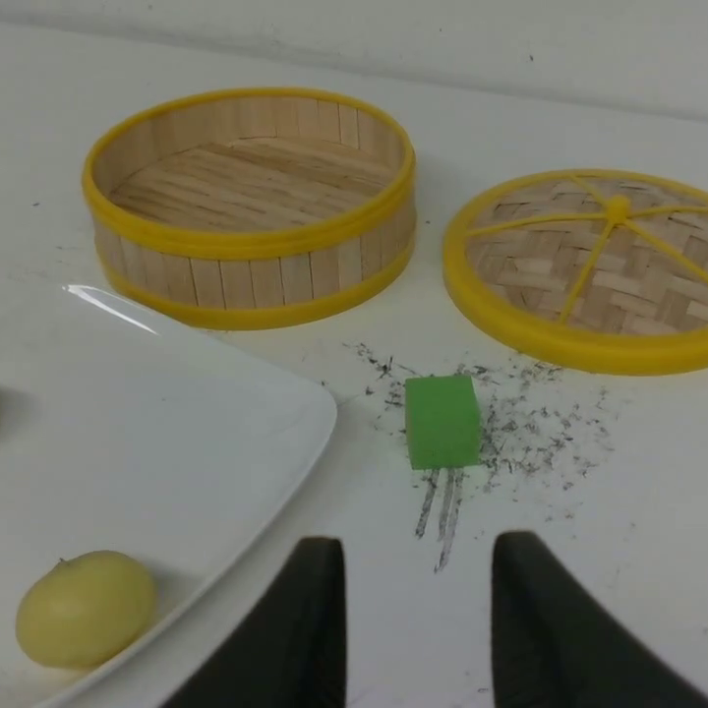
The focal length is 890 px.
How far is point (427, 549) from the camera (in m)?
0.421
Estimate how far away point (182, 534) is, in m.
0.423
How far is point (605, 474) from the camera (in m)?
0.457
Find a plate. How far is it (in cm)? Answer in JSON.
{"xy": [148, 453], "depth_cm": 46.5}
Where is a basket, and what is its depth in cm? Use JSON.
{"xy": [249, 180], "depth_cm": 64.6}
